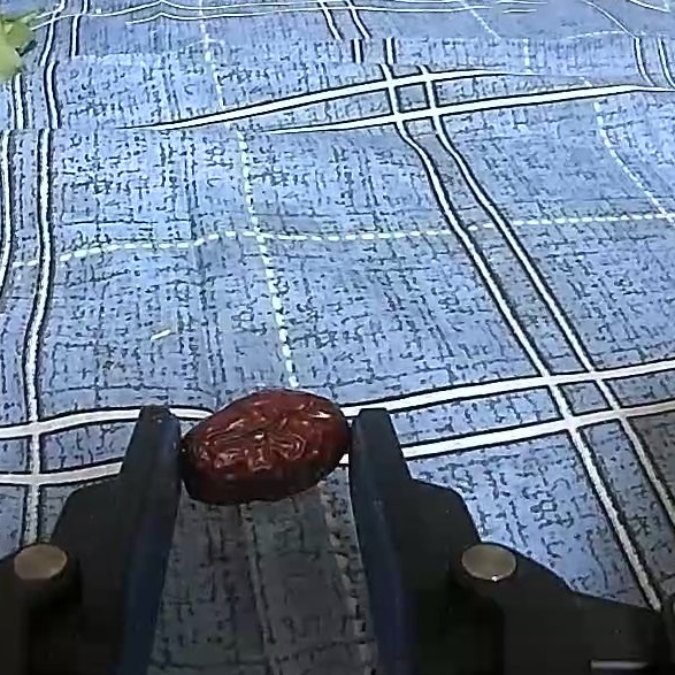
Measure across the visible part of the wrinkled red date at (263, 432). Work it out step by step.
Actual span: about 1.9 cm
Opposite edges: (258, 391), (272, 501)
Apparent span = sqrt((272 - 258)^2 + (501 - 391)^2) = 111 px
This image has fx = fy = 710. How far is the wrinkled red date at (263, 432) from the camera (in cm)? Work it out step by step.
Distance from the camera = focal length * actual span / apparent span = 710 * 1.9 / 111 = 12.2 cm
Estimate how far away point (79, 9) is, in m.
0.391
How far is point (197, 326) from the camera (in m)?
0.203
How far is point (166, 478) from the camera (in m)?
0.101
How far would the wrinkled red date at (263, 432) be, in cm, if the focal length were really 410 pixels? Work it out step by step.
Distance from the camera = focal length * actual span / apparent span = 410 * 1.9 / 111 = 7.0 cm
